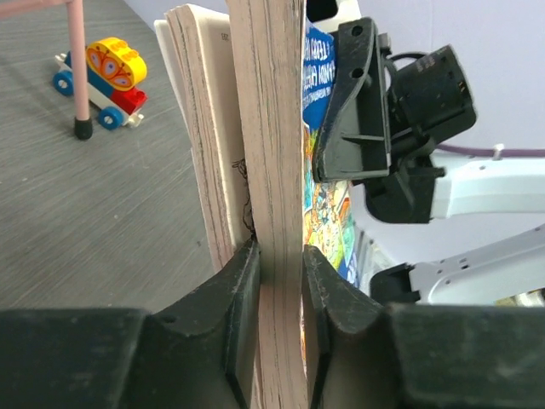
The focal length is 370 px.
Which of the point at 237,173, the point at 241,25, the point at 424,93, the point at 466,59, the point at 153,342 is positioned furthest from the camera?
the point at 466,59

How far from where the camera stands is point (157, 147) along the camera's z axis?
519 mm

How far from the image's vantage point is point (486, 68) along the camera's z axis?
581mm

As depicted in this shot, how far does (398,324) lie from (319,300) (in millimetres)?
53

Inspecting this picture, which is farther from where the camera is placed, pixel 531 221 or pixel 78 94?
pixel 531 221

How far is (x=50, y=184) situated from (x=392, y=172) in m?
0.34

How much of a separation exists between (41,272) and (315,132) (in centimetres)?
28.2

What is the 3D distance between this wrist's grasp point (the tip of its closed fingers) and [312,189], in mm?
39

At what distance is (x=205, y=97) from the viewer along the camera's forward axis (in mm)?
127

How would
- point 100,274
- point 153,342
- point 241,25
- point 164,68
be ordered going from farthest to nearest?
1. point 164,68
2. point 100,274
3. point 241,25
4. point 153,342

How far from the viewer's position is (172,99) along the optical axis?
0.61m

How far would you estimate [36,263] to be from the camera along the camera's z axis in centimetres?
32.8

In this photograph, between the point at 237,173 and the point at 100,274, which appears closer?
the point at 237,173

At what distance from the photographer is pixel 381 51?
24.3 centimetres

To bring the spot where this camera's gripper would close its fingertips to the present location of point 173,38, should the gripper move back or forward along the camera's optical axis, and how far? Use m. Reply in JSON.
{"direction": "back", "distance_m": 0.025}

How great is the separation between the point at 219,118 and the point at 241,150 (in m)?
0.01

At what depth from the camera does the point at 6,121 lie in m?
0.39

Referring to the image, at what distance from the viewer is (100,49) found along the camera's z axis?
1.412 ft

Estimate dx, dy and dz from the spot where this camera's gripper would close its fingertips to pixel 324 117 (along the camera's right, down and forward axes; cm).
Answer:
(2.5, -6.5, 4.5)

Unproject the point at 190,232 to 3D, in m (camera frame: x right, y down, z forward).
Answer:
(-0.104, 0.035, 0.472)

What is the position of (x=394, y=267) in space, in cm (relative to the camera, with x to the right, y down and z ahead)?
(16.5, 8.5, 48.8)

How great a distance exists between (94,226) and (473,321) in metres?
0.41

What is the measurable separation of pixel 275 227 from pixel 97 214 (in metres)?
0.32

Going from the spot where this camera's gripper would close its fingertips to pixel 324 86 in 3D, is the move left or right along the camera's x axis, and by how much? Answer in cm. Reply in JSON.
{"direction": "right", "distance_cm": 2.6}

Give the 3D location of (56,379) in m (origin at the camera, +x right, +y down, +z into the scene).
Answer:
(-0.018, 0.015, 0.031)

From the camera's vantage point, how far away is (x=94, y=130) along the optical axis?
459 mm

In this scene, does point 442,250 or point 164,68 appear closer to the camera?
point 164,68
